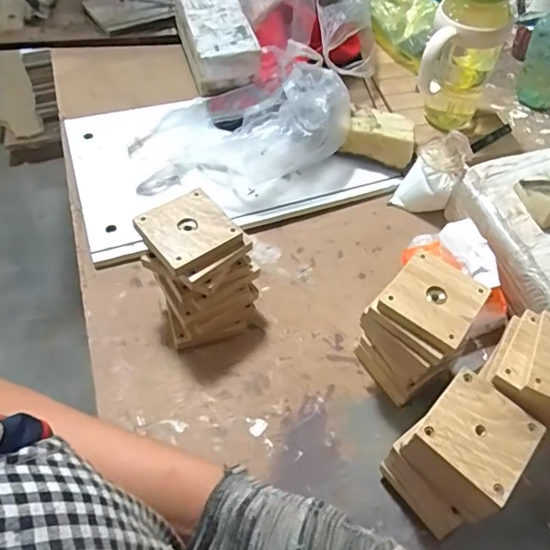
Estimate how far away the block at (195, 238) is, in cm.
53.3
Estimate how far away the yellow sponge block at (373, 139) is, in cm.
78.3
